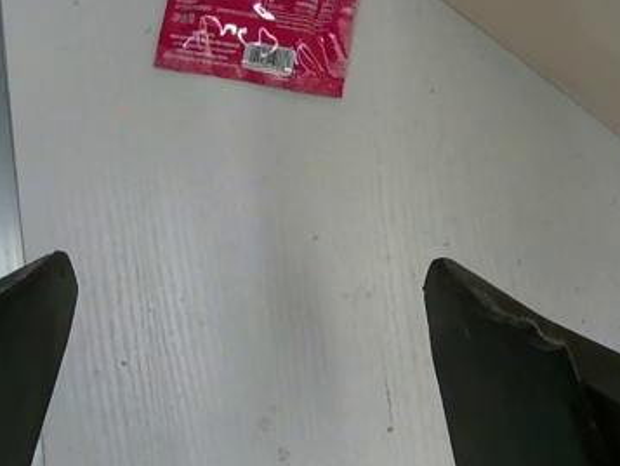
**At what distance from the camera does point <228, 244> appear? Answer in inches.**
About 12.1 inches.

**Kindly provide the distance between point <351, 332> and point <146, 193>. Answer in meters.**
The distance is about 0.112 meters.

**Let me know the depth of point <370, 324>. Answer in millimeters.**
Its depth is about 307 millimeters.

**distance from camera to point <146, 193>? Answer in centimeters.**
About 30.9 centimeters.

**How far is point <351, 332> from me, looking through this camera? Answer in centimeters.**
Approximately 30.7 centimeters.

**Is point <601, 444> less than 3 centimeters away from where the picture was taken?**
Nope

